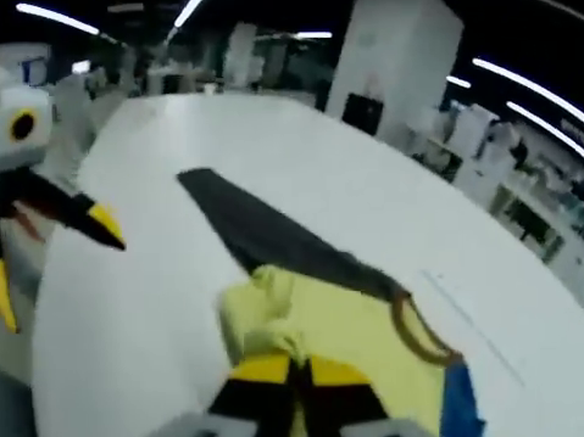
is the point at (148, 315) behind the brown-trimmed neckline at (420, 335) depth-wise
No
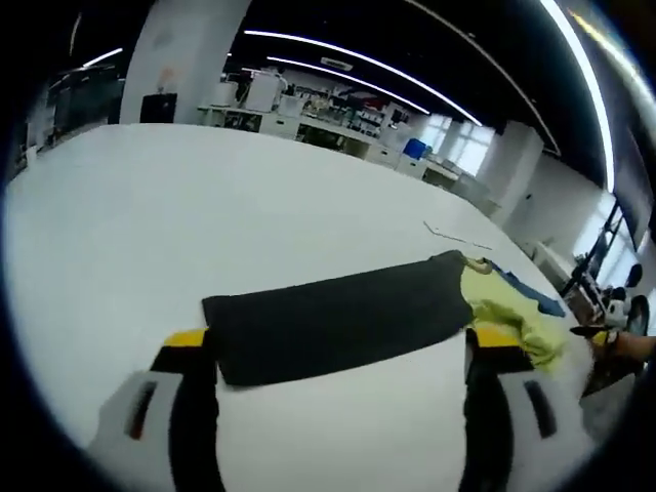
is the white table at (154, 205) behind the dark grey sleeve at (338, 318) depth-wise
Yes
